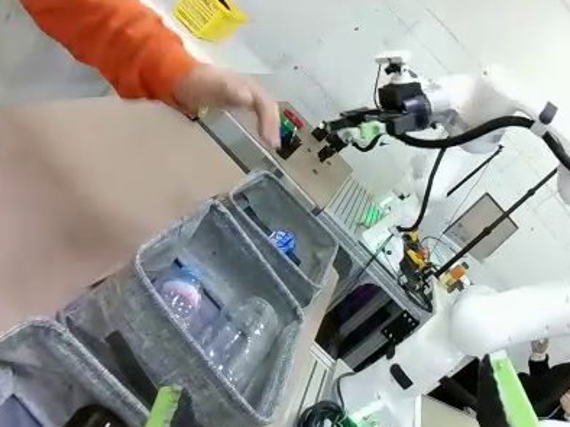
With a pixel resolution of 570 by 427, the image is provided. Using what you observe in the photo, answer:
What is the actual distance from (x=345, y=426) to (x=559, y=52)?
3.004m

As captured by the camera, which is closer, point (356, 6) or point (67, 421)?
point (67, 421)

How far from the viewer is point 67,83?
2.328 m

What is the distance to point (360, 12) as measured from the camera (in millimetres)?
3288

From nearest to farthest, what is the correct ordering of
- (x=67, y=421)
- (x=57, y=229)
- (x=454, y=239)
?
(x=67, y=421)
(x=57, y=229)
(x=454, y=239)

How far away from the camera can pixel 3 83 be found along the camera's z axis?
2022 mm

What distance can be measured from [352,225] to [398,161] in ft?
3.723

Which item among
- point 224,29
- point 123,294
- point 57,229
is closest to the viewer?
point 123,294

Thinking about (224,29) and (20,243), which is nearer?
(20,243)

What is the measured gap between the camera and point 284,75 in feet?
11.631

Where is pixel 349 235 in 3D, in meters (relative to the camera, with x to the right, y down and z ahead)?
(0.256, 0.086, 2.078)

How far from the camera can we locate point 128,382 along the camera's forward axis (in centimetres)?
47.8

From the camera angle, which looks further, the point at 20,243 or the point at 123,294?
the point at 20,243

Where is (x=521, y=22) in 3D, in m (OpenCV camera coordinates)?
(1.510, -1.260, 3.010)

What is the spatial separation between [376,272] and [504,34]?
2.039 m

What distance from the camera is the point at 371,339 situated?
7.320ft

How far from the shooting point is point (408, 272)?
2182mm

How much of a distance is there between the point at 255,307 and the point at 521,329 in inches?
19.00

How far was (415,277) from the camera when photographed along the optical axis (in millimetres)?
2227

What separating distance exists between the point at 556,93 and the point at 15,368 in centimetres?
347.8

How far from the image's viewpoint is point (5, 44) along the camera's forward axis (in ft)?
6.409

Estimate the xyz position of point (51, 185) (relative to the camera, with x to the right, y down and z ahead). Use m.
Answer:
(-0.309, -0.039, 0.647)

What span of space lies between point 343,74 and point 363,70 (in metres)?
0.140
